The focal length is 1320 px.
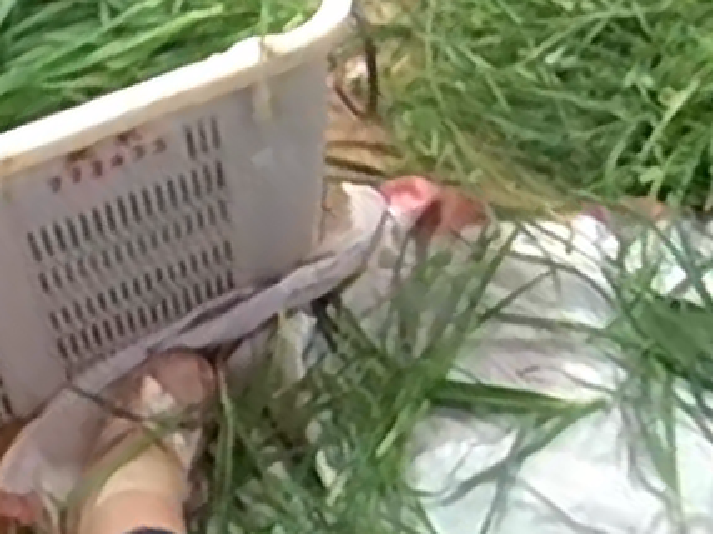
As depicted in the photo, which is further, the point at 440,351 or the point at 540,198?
the point at 540,198

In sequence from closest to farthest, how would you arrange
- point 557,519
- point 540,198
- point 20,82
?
point 20,82 → point 557,519 → point 540,198

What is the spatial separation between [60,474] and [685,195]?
2.147 ft

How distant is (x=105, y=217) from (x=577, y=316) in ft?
1.507

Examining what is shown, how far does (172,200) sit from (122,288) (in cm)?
10.2

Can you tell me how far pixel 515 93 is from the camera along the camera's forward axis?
147.2 cm

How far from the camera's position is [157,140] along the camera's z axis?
3.338 feet

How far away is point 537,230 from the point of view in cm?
131.9

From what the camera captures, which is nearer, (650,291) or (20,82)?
(20,82)

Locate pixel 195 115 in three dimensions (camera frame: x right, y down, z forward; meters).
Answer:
(-0.126, -0.118, 1.015)

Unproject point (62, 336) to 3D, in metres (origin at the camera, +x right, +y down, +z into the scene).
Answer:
(-0.255, 0.061, 1.129)

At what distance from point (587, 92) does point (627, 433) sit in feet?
1.461

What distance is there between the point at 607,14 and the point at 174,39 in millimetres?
638

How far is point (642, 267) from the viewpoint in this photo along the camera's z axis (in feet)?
4.243

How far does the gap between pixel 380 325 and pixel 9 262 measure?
355 mm

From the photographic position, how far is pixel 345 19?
1009 mm

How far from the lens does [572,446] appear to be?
1169mm

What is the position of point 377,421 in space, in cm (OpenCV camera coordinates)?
(1.7, 13.6, 116.7)

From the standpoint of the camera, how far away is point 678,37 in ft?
4.817

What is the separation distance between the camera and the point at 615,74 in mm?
1465

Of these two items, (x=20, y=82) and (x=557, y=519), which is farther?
(x=557, y=519)

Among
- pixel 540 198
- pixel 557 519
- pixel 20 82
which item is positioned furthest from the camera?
pixel 540 198

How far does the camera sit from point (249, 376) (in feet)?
3.970
